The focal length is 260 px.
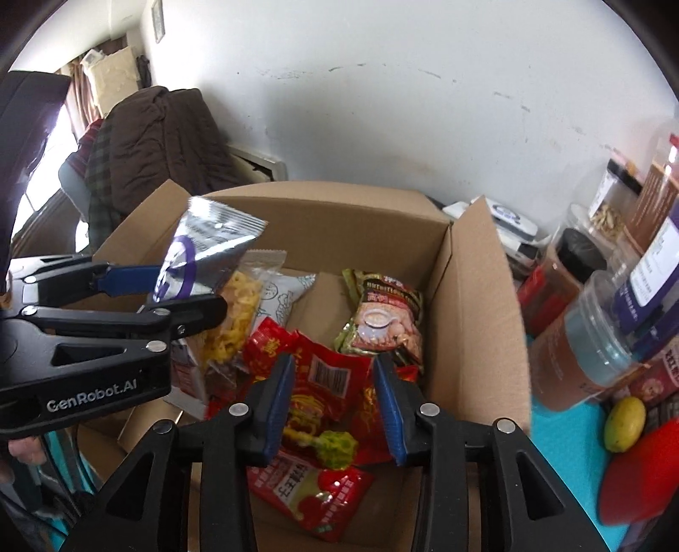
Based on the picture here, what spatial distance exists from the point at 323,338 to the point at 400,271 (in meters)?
0.090

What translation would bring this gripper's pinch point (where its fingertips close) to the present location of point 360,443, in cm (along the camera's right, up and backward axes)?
(1.6, -6.1, -1.7)

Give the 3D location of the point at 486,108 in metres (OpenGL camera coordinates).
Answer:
(0.194, 0.232, -0.231)

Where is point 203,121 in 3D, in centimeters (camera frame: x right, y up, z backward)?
(-34.5, 44.4, -52.1)

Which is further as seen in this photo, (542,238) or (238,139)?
(238,139)

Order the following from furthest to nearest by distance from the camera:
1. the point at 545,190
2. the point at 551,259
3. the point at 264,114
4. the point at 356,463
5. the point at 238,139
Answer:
the point at 238,139
the point at 264,114
the point at 545,190
the point at 551,259
the point at 356,463

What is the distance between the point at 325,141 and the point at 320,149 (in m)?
0.031

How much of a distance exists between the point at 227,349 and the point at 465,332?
144 millimetres

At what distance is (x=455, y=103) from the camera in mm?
260

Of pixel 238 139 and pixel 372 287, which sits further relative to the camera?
pixel 238 139

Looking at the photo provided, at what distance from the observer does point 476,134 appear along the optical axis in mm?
268

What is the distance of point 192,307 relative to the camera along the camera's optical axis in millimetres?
113

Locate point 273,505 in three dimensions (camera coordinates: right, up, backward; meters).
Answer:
(-0.042, -0.146, -0.129)

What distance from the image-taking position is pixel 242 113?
664 mm

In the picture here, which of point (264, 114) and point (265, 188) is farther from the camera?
point (264, 114)

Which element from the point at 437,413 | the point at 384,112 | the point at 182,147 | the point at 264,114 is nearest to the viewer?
the point at 437,413

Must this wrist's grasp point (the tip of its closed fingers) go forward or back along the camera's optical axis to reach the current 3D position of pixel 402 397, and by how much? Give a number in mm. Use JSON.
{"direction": "back", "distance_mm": 45}

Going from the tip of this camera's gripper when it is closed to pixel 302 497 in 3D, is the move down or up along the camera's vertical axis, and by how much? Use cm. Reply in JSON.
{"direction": "down", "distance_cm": 10.0}

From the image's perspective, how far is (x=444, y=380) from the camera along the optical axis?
134 millimetres

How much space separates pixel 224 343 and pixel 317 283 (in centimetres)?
11.7

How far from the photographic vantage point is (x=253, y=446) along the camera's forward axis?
0.064 meters

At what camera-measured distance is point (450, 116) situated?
0.278 metres

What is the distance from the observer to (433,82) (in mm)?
261

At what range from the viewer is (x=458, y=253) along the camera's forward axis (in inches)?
6.24

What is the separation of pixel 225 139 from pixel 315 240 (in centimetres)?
95.4

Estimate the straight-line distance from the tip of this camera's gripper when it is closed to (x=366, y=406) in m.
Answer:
0.050

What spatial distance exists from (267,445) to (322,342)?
5.91 inches
